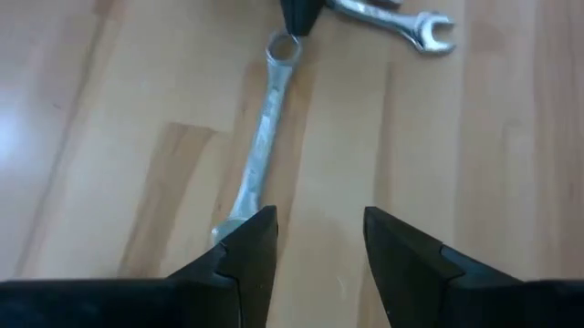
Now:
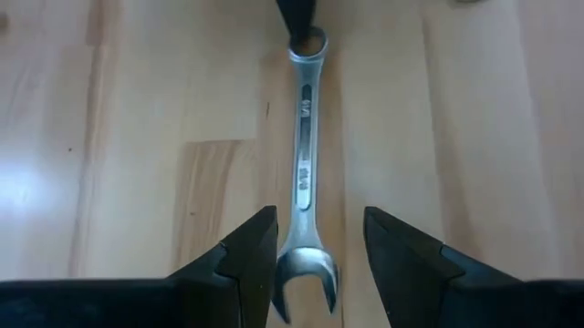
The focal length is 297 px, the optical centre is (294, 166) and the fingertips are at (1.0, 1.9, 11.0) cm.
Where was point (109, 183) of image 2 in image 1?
[88, 146]
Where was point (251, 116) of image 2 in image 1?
[229, 109]
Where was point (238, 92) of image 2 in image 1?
[220, 85]
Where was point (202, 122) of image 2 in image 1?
[184, 107]
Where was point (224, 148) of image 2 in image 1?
[199, 134]
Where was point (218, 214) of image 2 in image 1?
[181, 194]
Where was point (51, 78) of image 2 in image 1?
[52, 38]
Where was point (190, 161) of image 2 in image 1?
[167, 141]
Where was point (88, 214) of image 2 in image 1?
[62, 172]
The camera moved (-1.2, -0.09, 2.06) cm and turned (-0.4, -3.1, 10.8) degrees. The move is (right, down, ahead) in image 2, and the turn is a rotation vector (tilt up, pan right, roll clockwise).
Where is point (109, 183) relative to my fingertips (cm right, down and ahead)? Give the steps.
Match in image 1: (88, 146)
Lens distortion: small
Corrected for the turn = (88, 146) rotated by (0.4, 3.1, -10.8) degrees = (111, 181)
Shift in x = 111 - 109 = 2 px, too small to triangulate
Estimated depth: about 15.8 cm
Right of the camera: about -10.0 cm
Down from the camera: about 0.9 cm
From the fingertips = (right, down, depth) - fingertips = (-10.0, 0.9, 15.8) - (1.0, 1.9, 11.0) = (-11.0, -1.0, 4.8) cm
Would the fingertips close on that exact spot? no
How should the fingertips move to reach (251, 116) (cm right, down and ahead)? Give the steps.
Match in image 1: (229, 109)
Lens distortion: small
Corrected for the turn = (229, 109) rotated by (0.4, 3.1, -10.8) degrees = (236, 119)
Shift in x = 236 - 251 = -15 px
Pixels from centre = 236 - 294 = -58 px
Depth = (focal length * move right - pixels from centre * move ahead) / shift = (297 * (-1.2) - (-58) * 2.06) / (-15) = (-356.4 - (-119.48)) / (-15) = -236.92 / (-15) = 15.8 cm
Right of the camera = (x - centre x) * depth / focal length = (251 - 294) * 15.8 / 297 = -2.3 cm
Down from the camera = (y - centre y) * depth / focal length = (116 - 166) * 15.8 / 297 = -2.7 cm
From the fingertips = (right, down, depth) - fingertips = (-2.3, -2.7, 15.8) - (1.0, 1.9, 11.0) = (-3.3, -4.6, 4.8) cm
Would the fingertips close on that exact spot? no
